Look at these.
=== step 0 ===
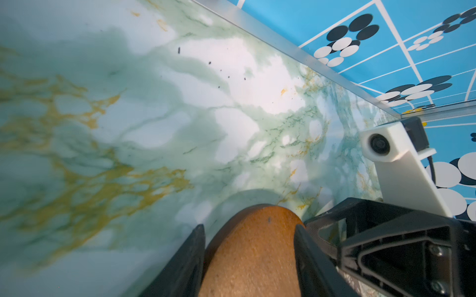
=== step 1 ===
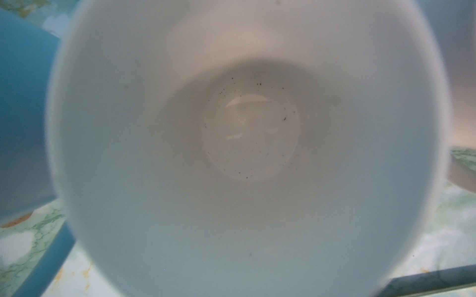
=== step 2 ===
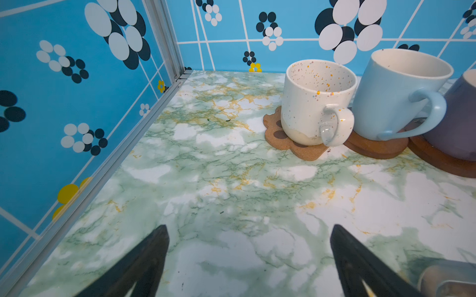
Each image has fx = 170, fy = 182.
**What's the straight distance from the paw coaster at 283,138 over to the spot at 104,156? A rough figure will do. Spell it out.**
thirty-four centimetres

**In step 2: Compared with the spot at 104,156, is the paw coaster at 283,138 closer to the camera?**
yes

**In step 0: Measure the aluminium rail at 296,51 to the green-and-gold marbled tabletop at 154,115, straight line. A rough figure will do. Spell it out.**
twenty centimetres

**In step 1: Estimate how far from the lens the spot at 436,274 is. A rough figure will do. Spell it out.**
fifteen centimetres

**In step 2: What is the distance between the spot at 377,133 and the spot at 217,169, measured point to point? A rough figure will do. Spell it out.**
twenty-four centimetres

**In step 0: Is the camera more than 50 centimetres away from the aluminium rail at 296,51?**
no

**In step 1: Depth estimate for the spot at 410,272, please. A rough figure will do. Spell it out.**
fifteen centimetres

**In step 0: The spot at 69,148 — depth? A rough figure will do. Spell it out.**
seven centimetres

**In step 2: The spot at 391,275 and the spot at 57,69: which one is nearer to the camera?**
the spot at 391,275

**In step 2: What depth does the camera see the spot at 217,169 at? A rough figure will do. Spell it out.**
twenty-five centimetres

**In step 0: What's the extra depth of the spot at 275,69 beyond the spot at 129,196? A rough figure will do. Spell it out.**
eight centimetres

